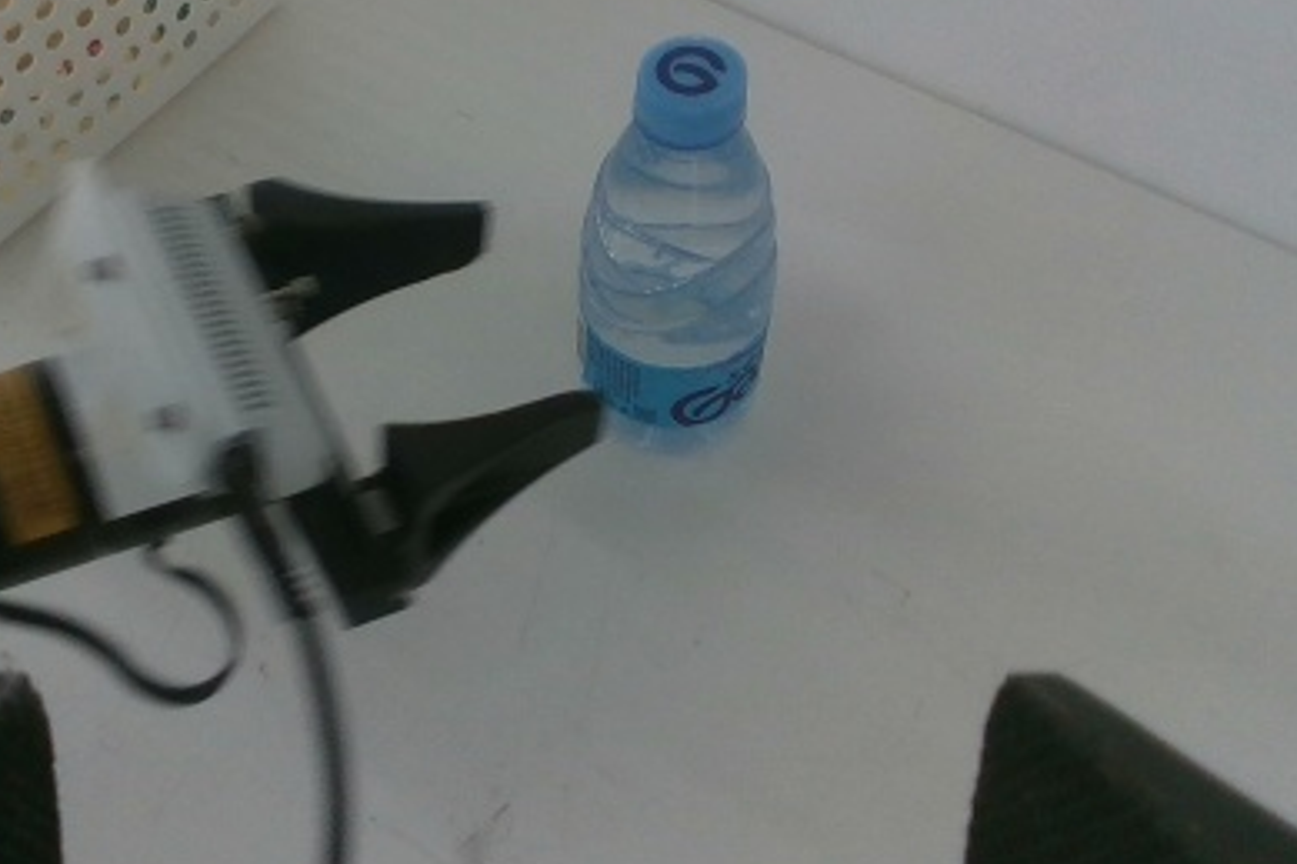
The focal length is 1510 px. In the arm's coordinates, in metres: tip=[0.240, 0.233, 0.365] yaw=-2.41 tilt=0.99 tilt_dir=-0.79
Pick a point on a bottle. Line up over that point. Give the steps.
Bottle: at (678, 255)
Where the gripper would land: below the image
Gap right in the image ≈ 0.051 m
Gap up in the image ≈ 0.270 m
Image right, in the arm's axes = (cos(yaw), sin(yaw)) = (cos(-2.41), sin(-2.41)) = (-0.744, -0.668)
Image up, in the arm's axes = (-sin(yaw), cos(yaw)) = (0.668, -0.744)
Move = gap right * image right + gap up * image up = 0.051 * (-0.744, -0.668) + 0.270 * (0.668, -0.744) = (0.142, -0.235) m
New position = tip + move = (0.240, 0.233) + (0.142, -0.235) = (0.382, -0.002) m
Length of the move = sqrt(0.142^2 + (-0.235)^2) = 0.275 m
Lined up to begin with (within 0.02 m)? 0.275 >= 0.02, so no
